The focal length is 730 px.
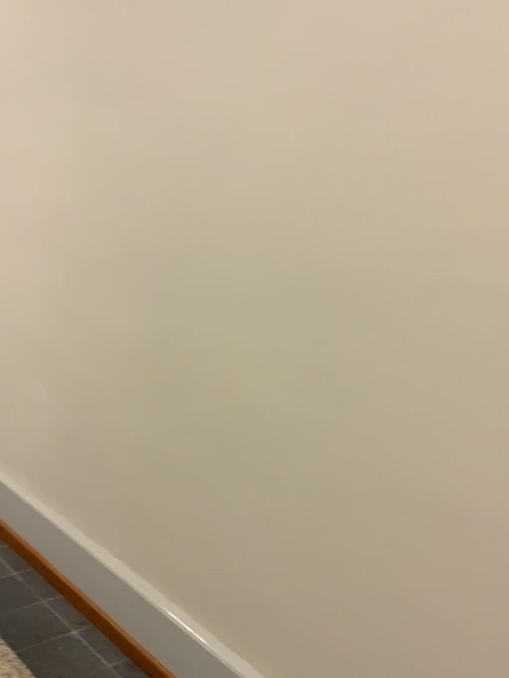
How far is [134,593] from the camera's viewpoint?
7.15 feet

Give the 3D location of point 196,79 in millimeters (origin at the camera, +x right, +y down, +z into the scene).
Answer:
(-151, -671, 1907)

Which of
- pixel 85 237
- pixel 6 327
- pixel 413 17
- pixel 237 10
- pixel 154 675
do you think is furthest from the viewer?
pixel 6 327

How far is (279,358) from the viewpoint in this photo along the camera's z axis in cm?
174

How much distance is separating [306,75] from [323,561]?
1094 millimetres

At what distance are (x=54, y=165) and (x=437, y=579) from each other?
1801mm

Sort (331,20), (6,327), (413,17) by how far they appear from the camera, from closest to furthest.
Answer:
(413,17) → (331,20) → (6,327)

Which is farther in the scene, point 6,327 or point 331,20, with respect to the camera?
point 6,327

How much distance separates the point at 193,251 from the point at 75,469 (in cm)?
96

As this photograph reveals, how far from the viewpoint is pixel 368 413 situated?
156 centimetres

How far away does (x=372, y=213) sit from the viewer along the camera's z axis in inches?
60.1

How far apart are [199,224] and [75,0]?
3.10 feet

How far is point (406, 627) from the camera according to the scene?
1507 mm

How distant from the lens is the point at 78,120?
92.1 inches

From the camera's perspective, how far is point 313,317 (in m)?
1.66

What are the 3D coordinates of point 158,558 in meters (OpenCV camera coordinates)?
(-0.28, 0.65, 2.15)

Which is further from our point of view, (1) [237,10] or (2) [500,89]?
(1) [237,10]

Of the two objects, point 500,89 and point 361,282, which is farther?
point 361,282

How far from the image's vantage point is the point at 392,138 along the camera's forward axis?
1.48 m

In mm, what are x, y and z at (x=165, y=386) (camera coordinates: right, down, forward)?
(-254, 134, 2075)

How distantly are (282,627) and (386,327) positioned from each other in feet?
2.63

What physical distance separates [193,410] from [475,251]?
0.93m

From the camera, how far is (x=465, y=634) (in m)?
1.41
